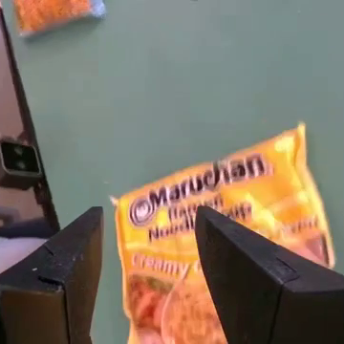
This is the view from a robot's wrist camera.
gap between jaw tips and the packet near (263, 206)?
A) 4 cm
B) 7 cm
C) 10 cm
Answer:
C
